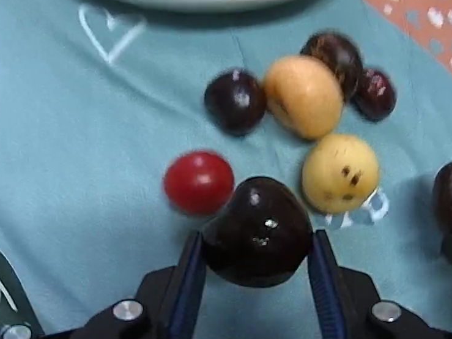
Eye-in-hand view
Operator: Someone directly in front of the camera, looking back at it, wants to face the spotted yellow fruit located at (x=340, y=172). Should they turn right or left?
Robot: left
Operator: Which direction, right or left, would a camera pan that heads away from the tan fruit located at (x=305, y=96)?
Robot: left
Operator: After mirroring the image horizontally, which of the two has the smaller x coordinate, the dark plum or the spotted yellow fruit located at (x=340, y=172)?
Robot: the spotted yellow fruit
Operator: Rejecting the object shown lower in the frame, which of the spotted yellow fruit located at (x=340, y=172) or the dark plum would be chosen?
Robot: the spotted yellow fruit
Operator: Reading the photo right to left like a line of Arabic text, do you come to the tan fruit located at (x=305, y=96) before or after the photo's centre?
Robot: before
Operator: Suppose someone stood far beyond both objects, looking straight back toward the camera. Which would be nearer to them, the spotted yellow fruit located at (x=340, y=172) or the dark plum?
Robot: the spotted yellow fruit
